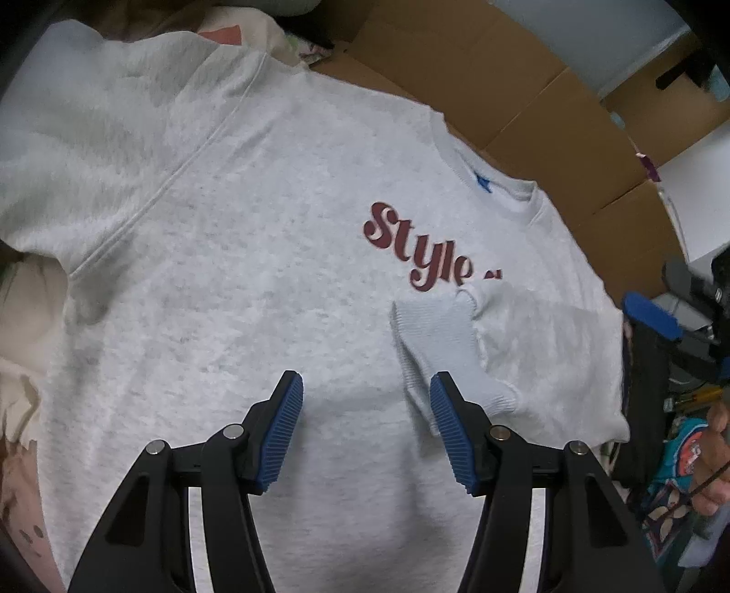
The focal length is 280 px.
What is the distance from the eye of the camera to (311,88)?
0.715ft

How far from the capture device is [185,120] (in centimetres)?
14.3

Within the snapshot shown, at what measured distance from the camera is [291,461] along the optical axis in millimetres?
130

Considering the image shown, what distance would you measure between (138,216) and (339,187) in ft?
0.47

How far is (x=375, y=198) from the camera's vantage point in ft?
0.67

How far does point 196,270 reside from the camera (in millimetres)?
136

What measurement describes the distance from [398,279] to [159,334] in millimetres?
154

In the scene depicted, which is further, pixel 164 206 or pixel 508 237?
pixel 508 237

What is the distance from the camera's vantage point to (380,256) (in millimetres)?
191

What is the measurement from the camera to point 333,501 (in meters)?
0.13

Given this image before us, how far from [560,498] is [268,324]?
0.15 metres

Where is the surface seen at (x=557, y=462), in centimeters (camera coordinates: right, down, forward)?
(5.8, 4.7, 6.1)

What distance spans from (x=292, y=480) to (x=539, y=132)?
0.50 metres

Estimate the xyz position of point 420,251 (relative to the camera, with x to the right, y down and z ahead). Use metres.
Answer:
(0.041, -0.042, 0.208)

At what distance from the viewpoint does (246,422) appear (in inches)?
3.19

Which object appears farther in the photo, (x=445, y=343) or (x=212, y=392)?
(x=445, y=343)

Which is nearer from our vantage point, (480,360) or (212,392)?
(212,392)

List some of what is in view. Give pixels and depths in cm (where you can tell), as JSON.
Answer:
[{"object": "light grey sweatshirt", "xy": [228, 274], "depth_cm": 14.3}, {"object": "colourful garment", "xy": [675, 461]}]
